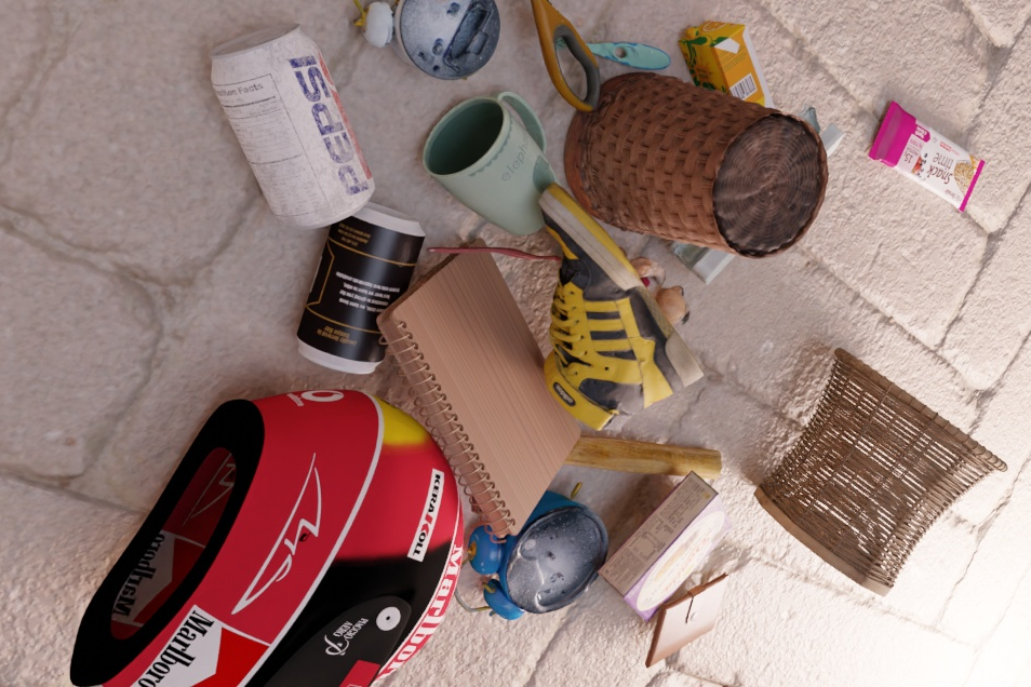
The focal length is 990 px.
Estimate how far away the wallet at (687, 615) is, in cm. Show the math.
Endpoints: (728, 575), (647, 667)
Physical size ~ 14.2 cm
Size in the image = sqrt((728 - 647)**2 + (667 - 575)**2) = 123 px
Distance from the camera = focal length * physical size / size in the image = 990 * 14.2 / 123 = 114.3 cm
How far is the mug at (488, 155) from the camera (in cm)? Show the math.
Endpoints: (510, 92), (511, 234)
Physical size ~ 12.0 cm
Size in the image = sqrt((511 - 510)**2 + (234 - 92)**2) = 142 px
Distance from the camera = focal length * physical size / size in the image = 990 * 12.0 / 142 = 83.7 cm
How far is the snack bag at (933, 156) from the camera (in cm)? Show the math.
Endpoints: (878, 127), (974, 184)
Physical size ~ 13.2 cm
Size in the image = sqrt((974 - 878)**2 + (184 - 127)**2) = 112 px
Distance from the camera = focal length * physical size / size in the image = 990 * 13.2 / 112 = 116.7 cm
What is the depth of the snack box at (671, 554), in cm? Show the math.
Endpoints: (718, 493), (622, 596)
Physical size ~ 15.0 cm
Size in the image = sqrt((718 - 622)**2 + (596 - 493)**2) = 141 px
Distance from the camera = focal length * physical size / size in the image = 990 * 15.0 / 141 = 105.3 cm
